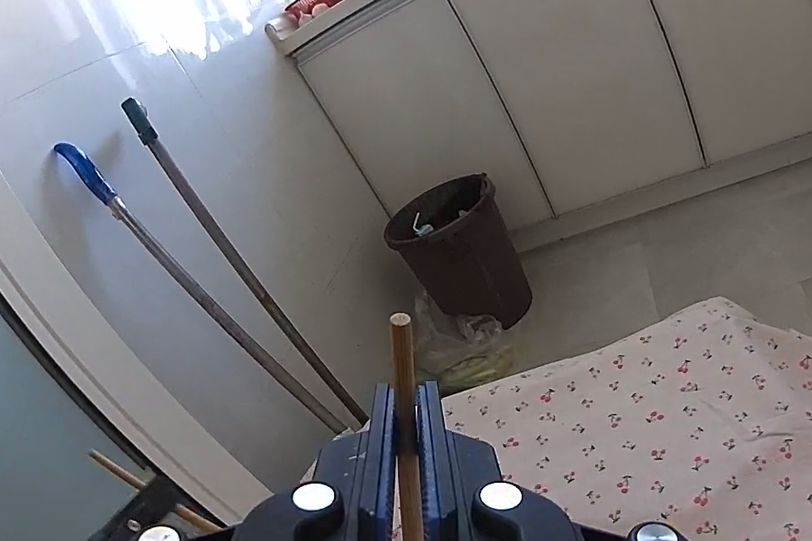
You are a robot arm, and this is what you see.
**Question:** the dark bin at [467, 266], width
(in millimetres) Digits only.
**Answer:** 216

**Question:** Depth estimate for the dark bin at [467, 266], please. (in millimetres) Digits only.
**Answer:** 1015

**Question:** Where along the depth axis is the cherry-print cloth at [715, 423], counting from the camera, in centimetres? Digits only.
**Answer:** 38

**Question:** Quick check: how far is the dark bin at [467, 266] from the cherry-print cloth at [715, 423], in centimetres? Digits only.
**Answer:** 68

